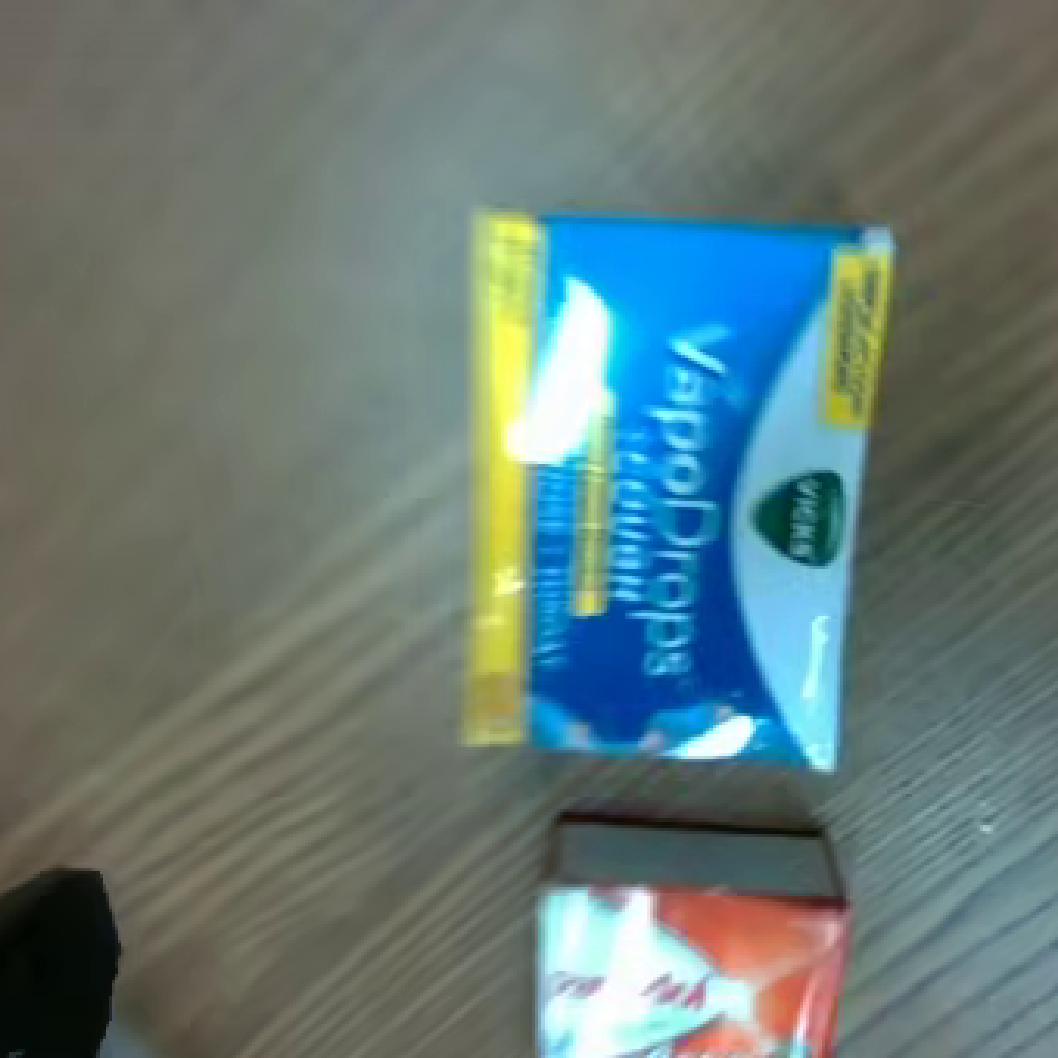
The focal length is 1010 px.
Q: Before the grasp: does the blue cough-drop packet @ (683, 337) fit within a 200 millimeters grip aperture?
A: yes
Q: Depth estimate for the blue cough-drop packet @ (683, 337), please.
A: ~19.6 centimeters
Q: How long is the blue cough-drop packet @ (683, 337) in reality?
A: ~10.8 centimeters
